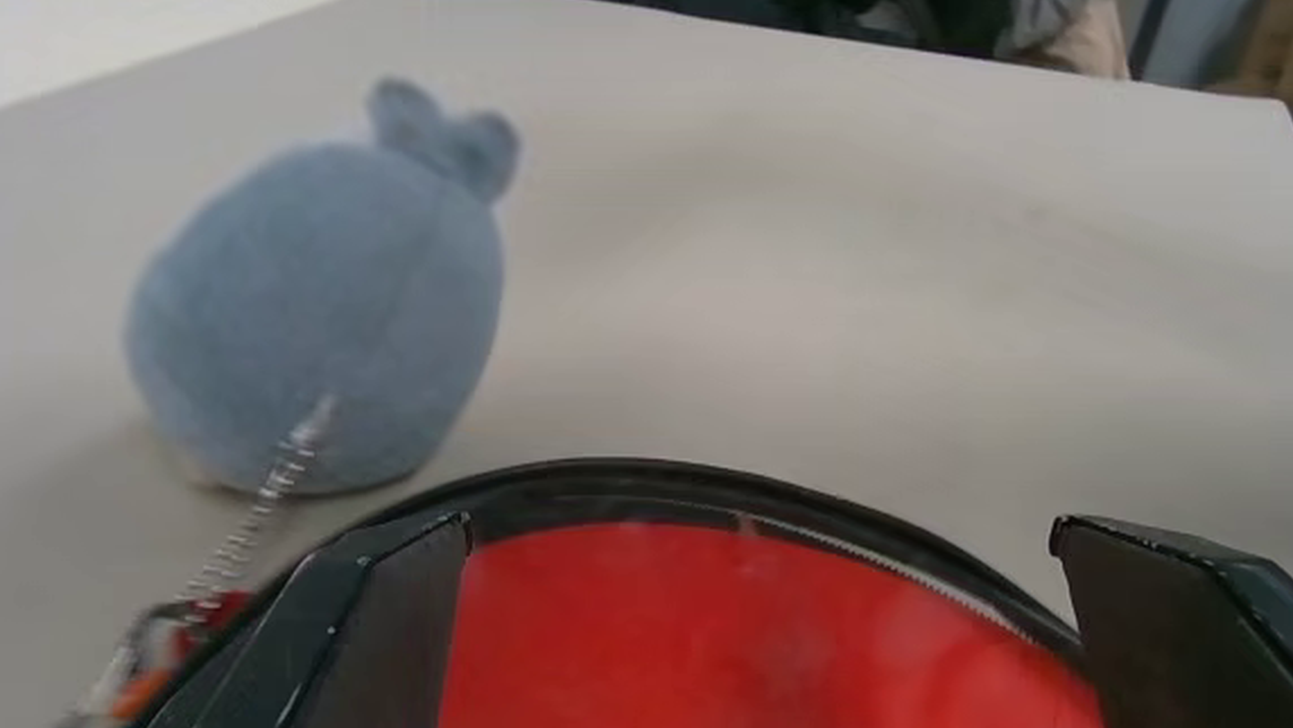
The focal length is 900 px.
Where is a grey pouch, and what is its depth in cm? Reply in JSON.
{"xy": [317, 349], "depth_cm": 19.9}
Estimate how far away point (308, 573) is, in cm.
7.6
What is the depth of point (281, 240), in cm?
19.2
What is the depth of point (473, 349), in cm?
21.8
